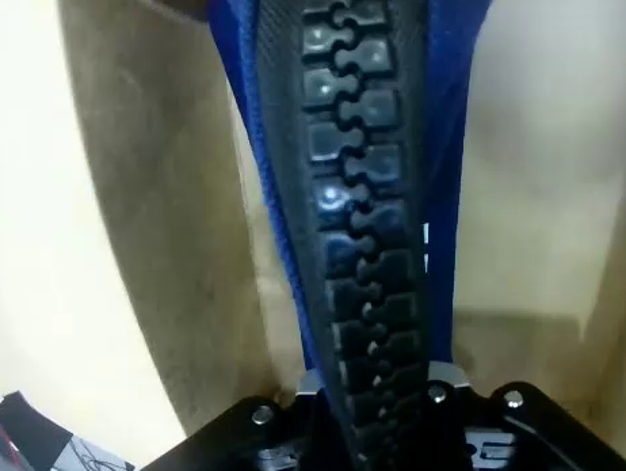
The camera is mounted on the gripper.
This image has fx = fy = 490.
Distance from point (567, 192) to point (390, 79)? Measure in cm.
13.8cm.
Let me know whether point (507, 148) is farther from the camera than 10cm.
Yes.
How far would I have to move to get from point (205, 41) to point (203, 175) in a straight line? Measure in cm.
4.9cm.
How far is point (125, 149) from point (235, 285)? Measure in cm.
9.1cm.
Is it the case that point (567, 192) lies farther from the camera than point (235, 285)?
No.
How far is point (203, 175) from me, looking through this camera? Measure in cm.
17.8cm.
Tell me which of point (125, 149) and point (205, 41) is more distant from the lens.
Point (205, 41).
